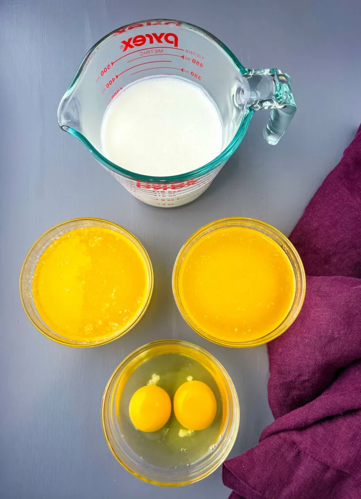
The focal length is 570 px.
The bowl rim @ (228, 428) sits 0.457 metres from the camera.
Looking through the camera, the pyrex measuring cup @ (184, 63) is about 0.422 metres away.
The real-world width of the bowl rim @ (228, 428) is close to 0.110 metres.
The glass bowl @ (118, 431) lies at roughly 0.466 metres from the camera.
